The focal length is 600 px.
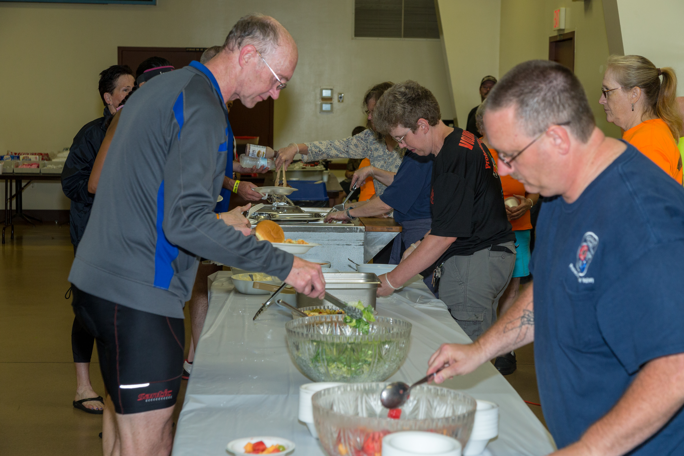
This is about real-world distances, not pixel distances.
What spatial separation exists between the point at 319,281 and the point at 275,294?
1.56 ft

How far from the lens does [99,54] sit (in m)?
8.62

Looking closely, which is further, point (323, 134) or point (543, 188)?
point (323, 134)

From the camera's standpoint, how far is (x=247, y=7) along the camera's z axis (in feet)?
28.5

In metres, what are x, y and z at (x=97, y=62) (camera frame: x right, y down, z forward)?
(-3.54, -2.39, 8.62)

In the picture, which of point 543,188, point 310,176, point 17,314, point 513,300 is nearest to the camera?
point 543,188

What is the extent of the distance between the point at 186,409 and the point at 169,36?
8.38 m

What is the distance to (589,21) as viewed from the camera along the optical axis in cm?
545

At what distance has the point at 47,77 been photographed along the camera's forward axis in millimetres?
8562

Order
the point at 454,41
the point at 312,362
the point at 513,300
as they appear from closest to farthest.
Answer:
the point at 312,362 < the point at 513,300 < the point at 454,41

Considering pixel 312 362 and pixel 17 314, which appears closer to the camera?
pixel 312 362

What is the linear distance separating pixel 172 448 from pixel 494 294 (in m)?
1.56

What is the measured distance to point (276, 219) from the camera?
304 cm

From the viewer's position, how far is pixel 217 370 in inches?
56.3

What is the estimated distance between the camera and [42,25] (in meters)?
8.49

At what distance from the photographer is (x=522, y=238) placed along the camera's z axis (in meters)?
3.48

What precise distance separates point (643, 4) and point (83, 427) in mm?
4025

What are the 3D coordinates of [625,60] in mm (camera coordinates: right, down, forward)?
(1134, -671, 2389)

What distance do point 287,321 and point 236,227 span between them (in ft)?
1.04

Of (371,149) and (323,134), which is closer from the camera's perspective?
(371,149)

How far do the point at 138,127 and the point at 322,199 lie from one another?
380 centimetres

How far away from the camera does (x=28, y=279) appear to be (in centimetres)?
528

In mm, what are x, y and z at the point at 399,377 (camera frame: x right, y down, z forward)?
(134, 350, 1400)
